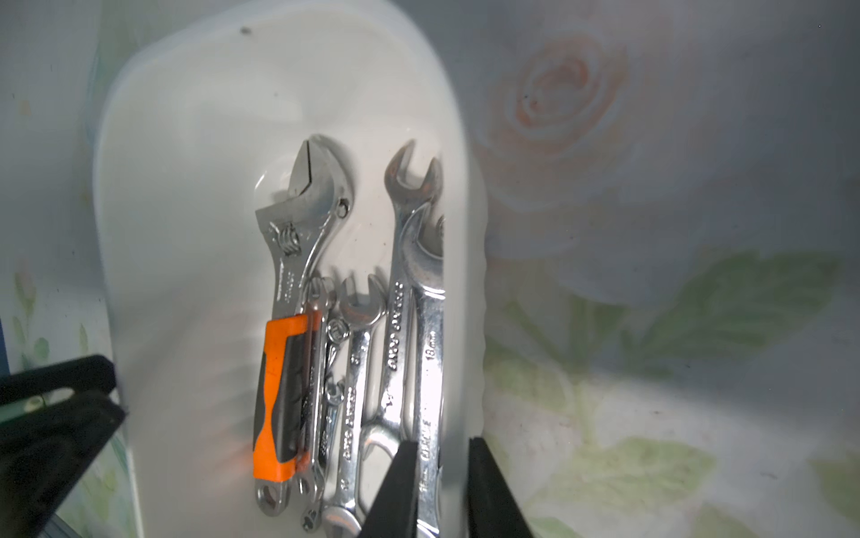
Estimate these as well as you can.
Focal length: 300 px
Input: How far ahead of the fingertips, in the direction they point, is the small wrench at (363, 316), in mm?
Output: Approx. 67 mm.
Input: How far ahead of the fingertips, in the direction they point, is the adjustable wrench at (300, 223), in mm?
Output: Approx. 94 mm.
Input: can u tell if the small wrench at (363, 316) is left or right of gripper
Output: Left, no doubt.
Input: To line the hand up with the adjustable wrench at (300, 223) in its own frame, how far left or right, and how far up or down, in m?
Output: It's 0.072 m left and 0.038 m up.
